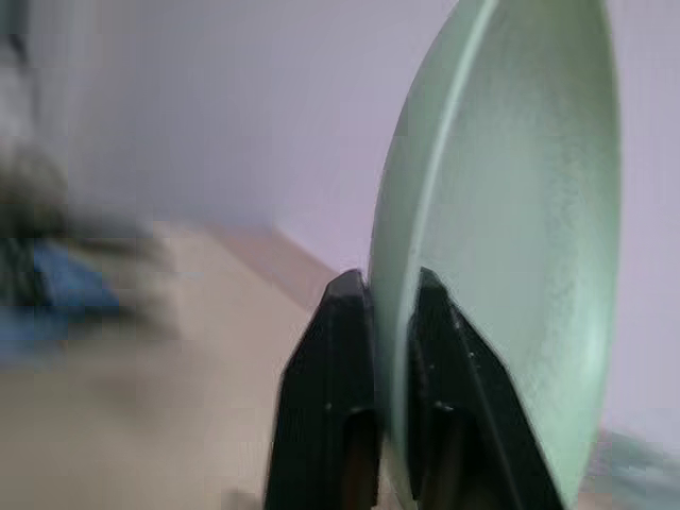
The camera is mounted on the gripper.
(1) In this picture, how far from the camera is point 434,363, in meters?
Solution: 0.062 m, roughly.
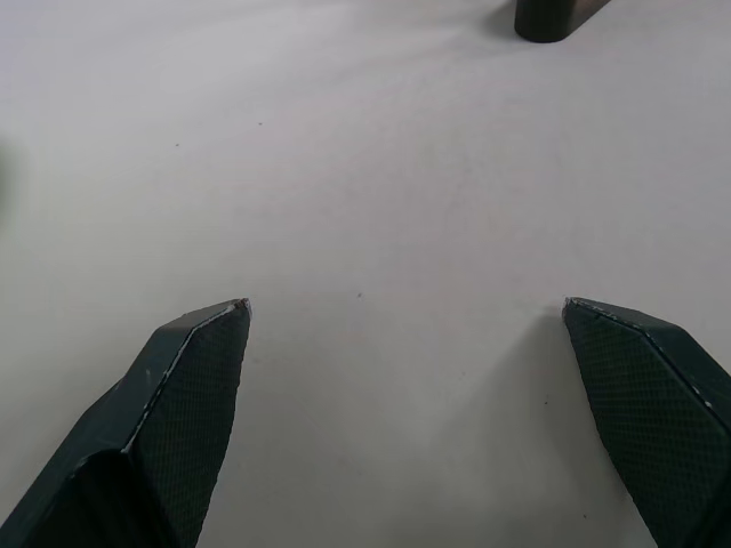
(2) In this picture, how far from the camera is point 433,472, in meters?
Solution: 0.089 m, roughly.
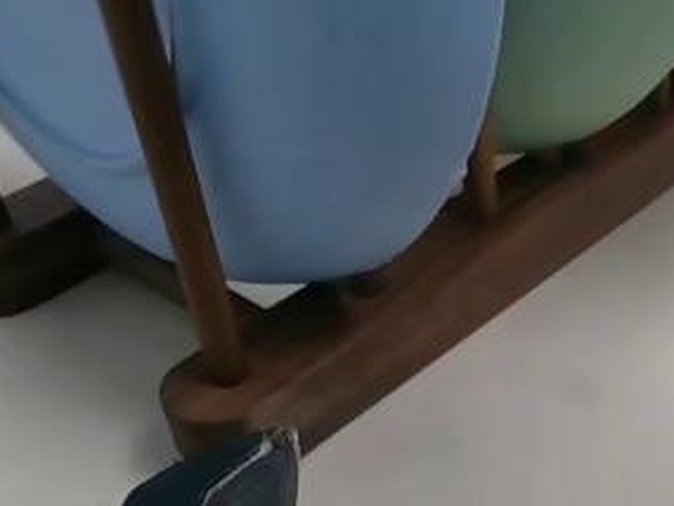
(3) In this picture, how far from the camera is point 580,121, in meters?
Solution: 0.227 m, roughly.
